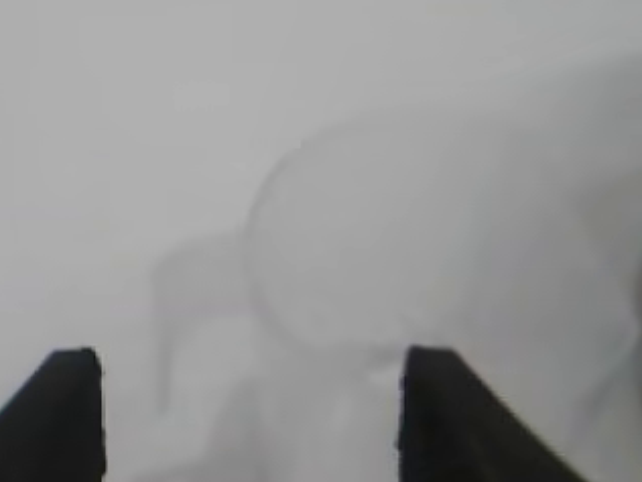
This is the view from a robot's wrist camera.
(1) Now determine: the surface at (x=126, y=147) or the surface at (x=512, y=387), which is farther from the camera? Format: JSON
Solution: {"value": "surface at (x=126, y=147)"}
(2) Which of these two is further from the camera: the surface at (x=232, y=171), the surface at (x=92, y=314)? Format: JSON
Solution: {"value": "surface at (x=232, y=171)"}
(3) Answer this for the image: the surface at (x=317, y=312) closer to the camera than the surface at (x=590, y=147)? Format: JSON
Solution: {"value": true}
